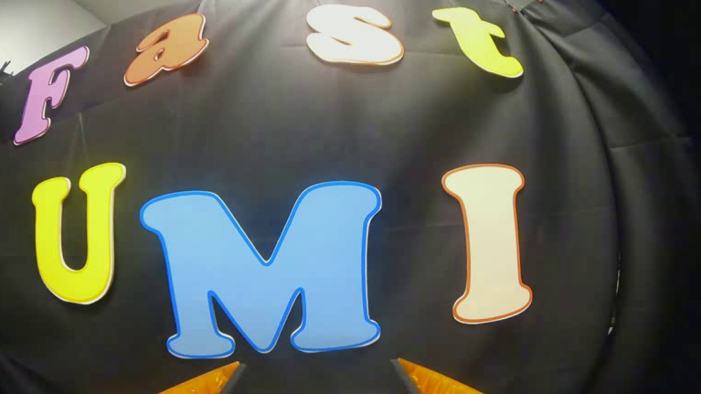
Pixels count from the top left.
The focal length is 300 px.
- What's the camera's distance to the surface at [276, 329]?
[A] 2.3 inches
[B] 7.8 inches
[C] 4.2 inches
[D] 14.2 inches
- D
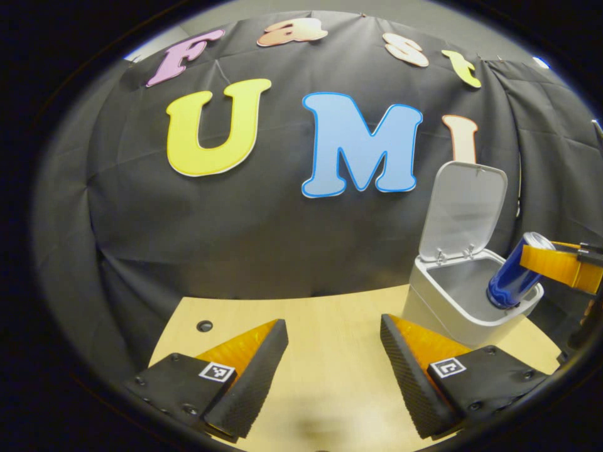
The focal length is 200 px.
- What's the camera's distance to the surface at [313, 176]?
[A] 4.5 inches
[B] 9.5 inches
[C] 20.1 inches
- C
